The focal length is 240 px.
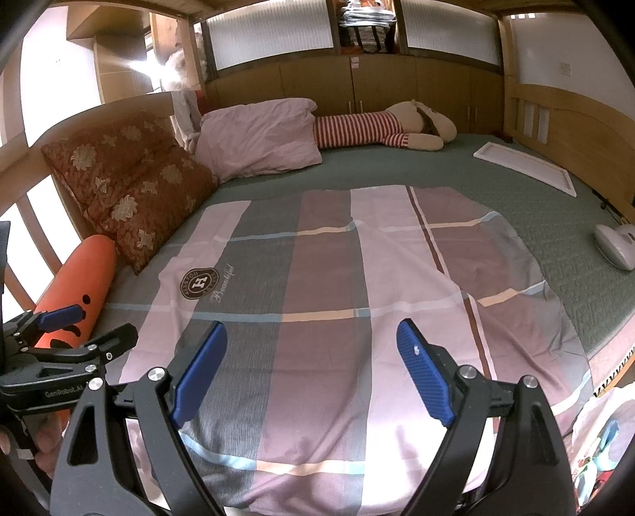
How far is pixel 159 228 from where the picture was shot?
518mm

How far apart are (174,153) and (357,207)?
59.2 centimetres

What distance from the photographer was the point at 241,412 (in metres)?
0.229

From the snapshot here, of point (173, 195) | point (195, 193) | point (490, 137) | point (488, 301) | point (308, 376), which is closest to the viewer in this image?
point (308, 376)

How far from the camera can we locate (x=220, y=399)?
243 mm

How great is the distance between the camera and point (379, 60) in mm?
980

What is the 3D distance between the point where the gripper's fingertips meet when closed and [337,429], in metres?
0.160

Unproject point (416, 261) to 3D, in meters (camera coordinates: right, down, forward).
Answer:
(0.168, 0.005, 0.380)

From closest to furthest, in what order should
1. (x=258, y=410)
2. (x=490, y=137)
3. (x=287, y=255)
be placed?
(x=258, y=410)
(x=287, y=255)
(x=490, y=137)

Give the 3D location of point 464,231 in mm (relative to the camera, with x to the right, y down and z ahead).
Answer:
(300, -55, 424)

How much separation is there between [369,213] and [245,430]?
18.23 inches

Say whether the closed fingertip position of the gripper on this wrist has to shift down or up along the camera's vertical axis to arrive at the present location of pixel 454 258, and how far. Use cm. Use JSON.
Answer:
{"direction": "up", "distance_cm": 3.7}

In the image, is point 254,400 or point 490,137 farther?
point 490,137

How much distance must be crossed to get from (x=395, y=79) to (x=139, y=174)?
51.77 inches

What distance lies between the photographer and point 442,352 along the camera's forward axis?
78 millimetres

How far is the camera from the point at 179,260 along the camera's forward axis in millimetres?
475

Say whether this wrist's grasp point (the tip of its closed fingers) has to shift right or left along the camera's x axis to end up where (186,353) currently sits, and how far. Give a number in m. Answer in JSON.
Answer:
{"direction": "left", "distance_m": 0.050}

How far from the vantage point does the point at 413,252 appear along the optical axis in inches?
15.85

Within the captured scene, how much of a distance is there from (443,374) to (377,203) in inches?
20.48

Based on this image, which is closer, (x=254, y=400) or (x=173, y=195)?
(x=254, y=400)

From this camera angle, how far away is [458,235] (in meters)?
0.418

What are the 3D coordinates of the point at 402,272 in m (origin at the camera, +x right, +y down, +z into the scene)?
(0.139, 0.021, 0.369)

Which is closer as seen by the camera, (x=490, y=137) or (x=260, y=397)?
(x=260, y=397)

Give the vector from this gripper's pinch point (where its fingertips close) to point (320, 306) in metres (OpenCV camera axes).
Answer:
(0.007, 0.031, 0.215)

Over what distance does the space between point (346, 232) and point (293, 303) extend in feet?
0.632

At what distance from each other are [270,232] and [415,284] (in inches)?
12.33

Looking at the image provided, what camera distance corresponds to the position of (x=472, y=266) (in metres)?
0.350
